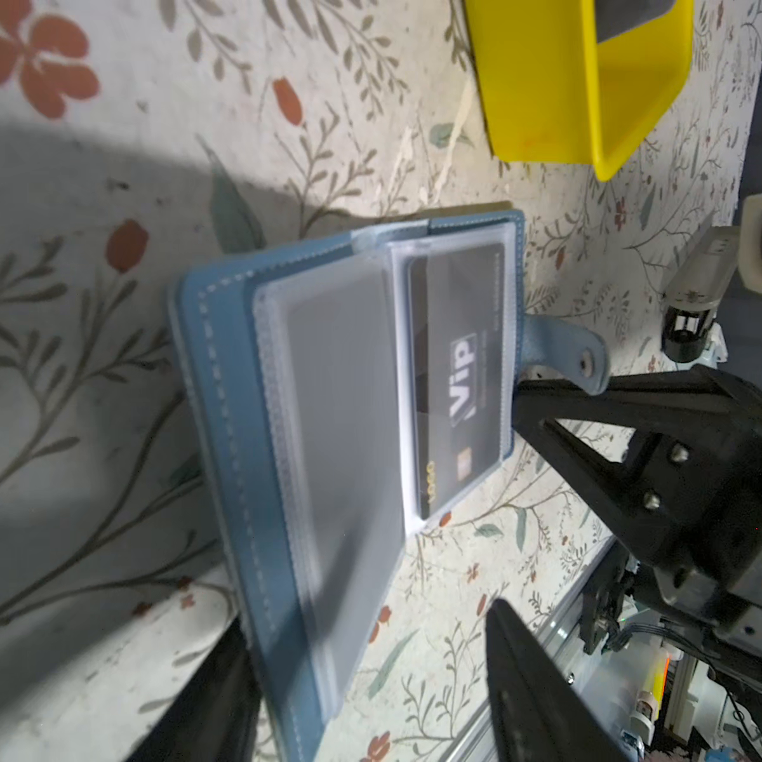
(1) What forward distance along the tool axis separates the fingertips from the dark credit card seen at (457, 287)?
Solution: about 7.9 cm
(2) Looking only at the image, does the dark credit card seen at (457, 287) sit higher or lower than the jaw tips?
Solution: higher
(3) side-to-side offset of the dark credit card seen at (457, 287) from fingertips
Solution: right: 2.8 cm
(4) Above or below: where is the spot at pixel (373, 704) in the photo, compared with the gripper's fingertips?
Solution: below
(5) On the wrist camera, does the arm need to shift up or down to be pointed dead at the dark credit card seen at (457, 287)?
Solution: up
